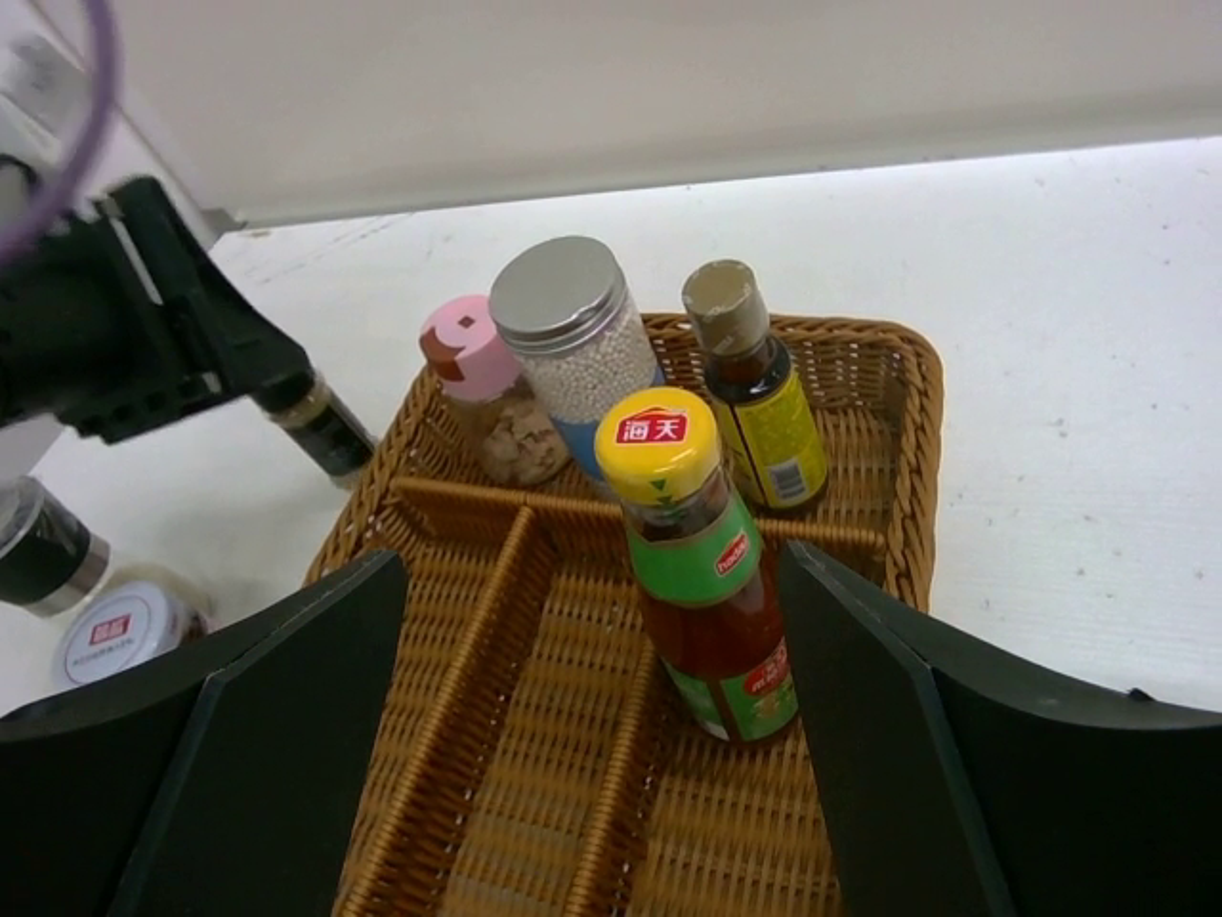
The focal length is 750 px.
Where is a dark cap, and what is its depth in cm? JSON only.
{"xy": [41, 547], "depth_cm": 37.0}
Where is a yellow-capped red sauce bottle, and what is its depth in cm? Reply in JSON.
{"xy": [699, 570], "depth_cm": 22.1}
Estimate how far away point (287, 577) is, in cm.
47.2
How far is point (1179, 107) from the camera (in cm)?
50.7
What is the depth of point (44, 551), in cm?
37.2
